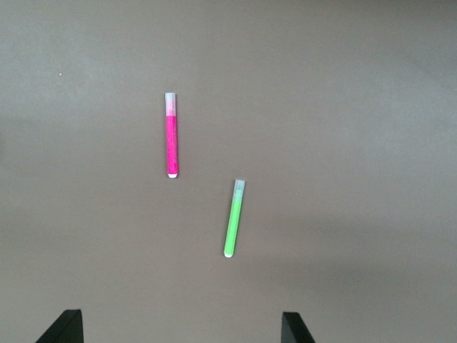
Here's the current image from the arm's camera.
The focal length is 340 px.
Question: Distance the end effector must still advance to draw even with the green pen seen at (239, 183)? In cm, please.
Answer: 39.7cm or so.

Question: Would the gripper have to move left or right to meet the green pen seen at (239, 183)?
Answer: Easy: right.

